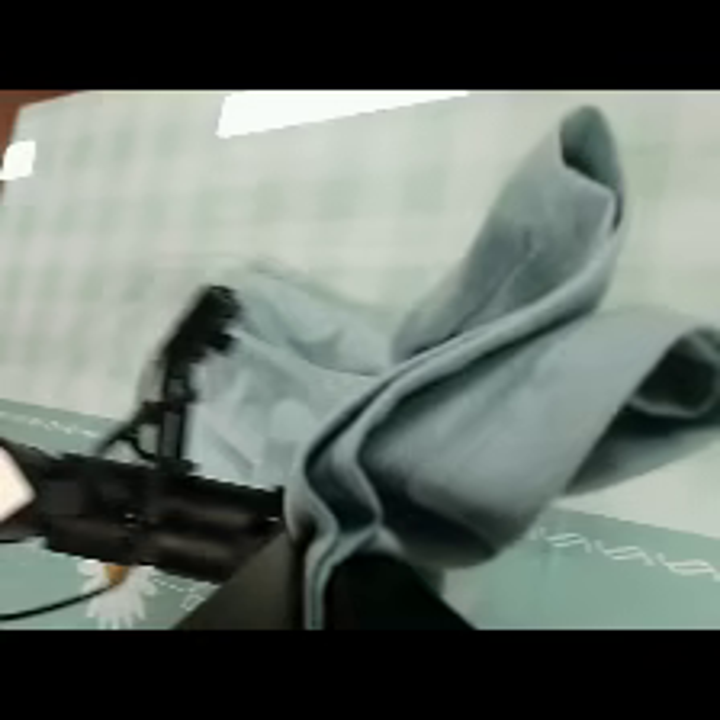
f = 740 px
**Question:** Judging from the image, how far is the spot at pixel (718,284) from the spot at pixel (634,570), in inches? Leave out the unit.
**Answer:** 6.7

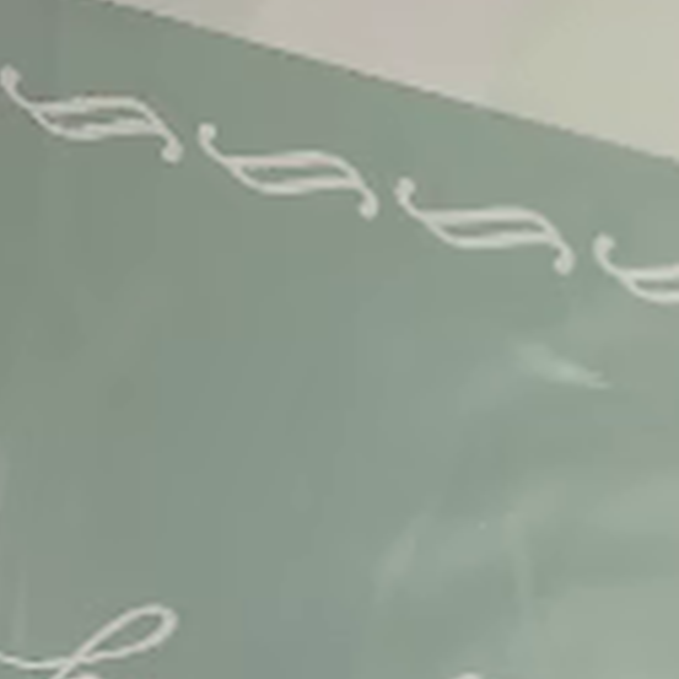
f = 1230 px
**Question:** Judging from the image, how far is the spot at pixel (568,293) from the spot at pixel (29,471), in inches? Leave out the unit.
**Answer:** 4.3

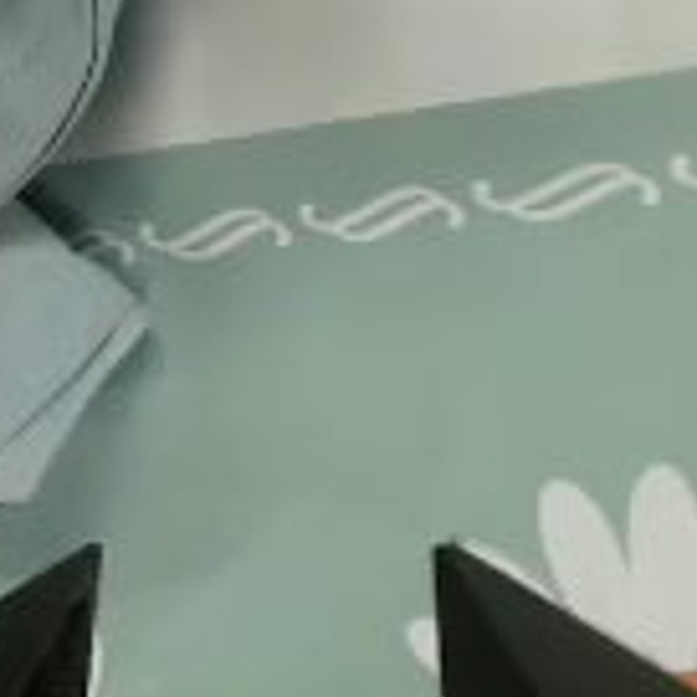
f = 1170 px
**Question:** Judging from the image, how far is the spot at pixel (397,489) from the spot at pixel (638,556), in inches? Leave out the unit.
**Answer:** 1.9

